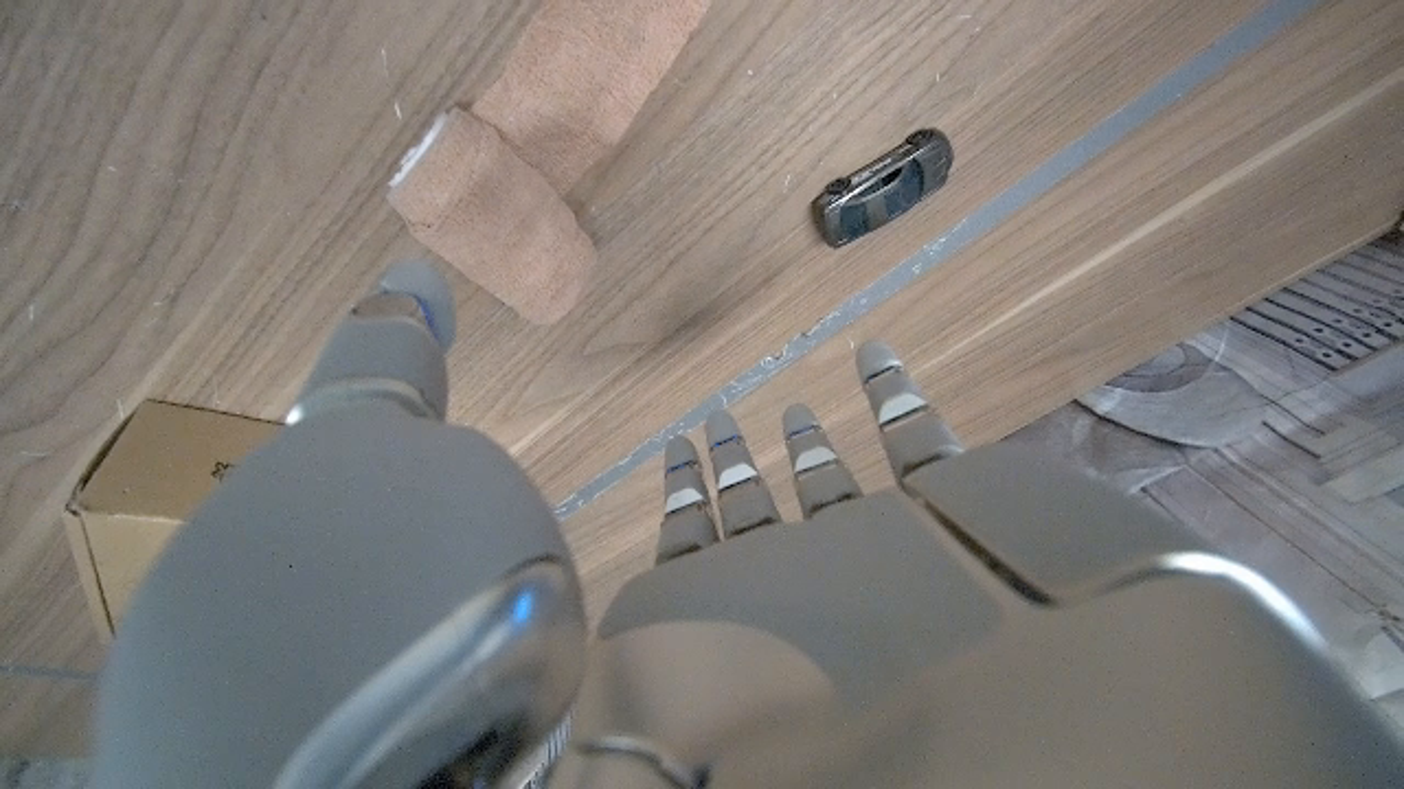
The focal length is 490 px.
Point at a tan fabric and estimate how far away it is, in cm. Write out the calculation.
Pixel: (485, 211)
Edges: (459, 268), (540, 173)
Size in pixels = sqrt((540 - 459)^2 + (268 - 173)^2) = 125 px
True size ≈ 5.0 cm
Distance = focal length * true size / size in pixels = 490 * 5.0 / 125 = 19.6 cm
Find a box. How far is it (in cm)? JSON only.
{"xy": [172, 450], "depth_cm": 26.4}
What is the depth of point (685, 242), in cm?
27.4
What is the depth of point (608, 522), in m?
0.45
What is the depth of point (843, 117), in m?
0.25
